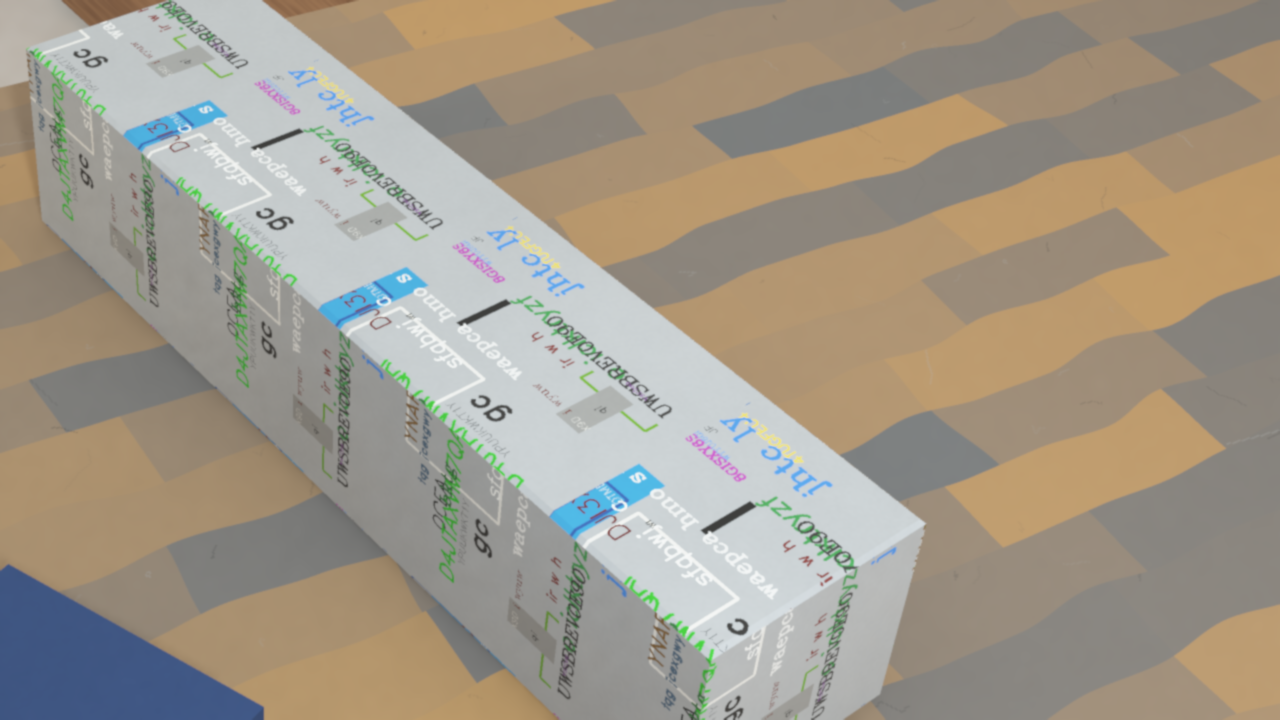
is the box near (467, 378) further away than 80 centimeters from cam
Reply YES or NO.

NO

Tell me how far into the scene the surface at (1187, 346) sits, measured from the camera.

I'd say 42.3 centimeters.

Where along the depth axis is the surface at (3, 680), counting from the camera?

Close to 27.7 centimeters.

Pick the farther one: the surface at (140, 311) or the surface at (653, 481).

The surface at (140, 311) is deeper.

